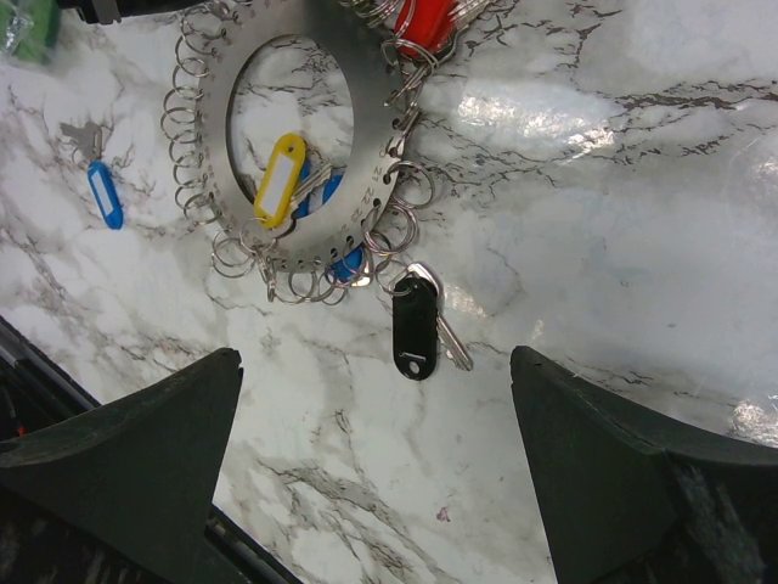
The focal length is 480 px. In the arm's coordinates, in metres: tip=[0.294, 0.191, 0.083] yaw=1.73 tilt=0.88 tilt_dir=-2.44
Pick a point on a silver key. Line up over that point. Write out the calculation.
Silver key: at (457, 353)
Where the gripper would land: (462, 318)
Offset right in the image: about -0.003 m
Offset up in the image: about -0.016 m
Image right, in the arm's axes = (cos(yaw), sin(yaw)) = (cos(1.73), sin(1.73)) = (-0.159, 0.987)
Image up, in the arm's axes = (-sin(yaw), cos(yaw)) = (-0.987, -0.159)
Move = offset right * image right + offset up * image up = -0.003 * (-0.159, 0.987) + (-0.016) * (-0.987, -0.159) = (0.016, 0.000) m
Goal = tip + move = (0.294, 0.191) + (0.016, 0.000) = (0.310, 0.191) m
Distance to move = sqrt(0.016^2 + 0.000^2) = 0.016 m
Already lined up (within 0.02 m)? 0.016 < 0.02, so yes
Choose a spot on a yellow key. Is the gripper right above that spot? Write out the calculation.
Yellow key: at (280, 181)
Where the gripper would land: (462, 318)
Offset right in the image: about -0.091 m
Offset up in the image: about 0.062 m
Image right, in the arm's axes = (cos(yaw), sin(yaw)) = (cos(1.73), sin(1.73)) = (-0.159, 0.987)
Image up, in the arm's axes = (-sin(yaw), cos(yaw)) = (-0.987, -0.159)
Move = offset right * image right + offset up * image up = -0.091 * (-0.159, 0.987) + 0.062 * (-0.987, -0.159) = (-0.047, -0.100) m
Goal = tip + move = (0.294, 0.191) + (-0.047, -0.100) = (0.247, 0.091) m
Distance to move = sqrt((-0.047)^2 + (-0.100)^2) = 0.110 m
Lined up (within 0.02 m)? 0.110 >= 0.02, so no
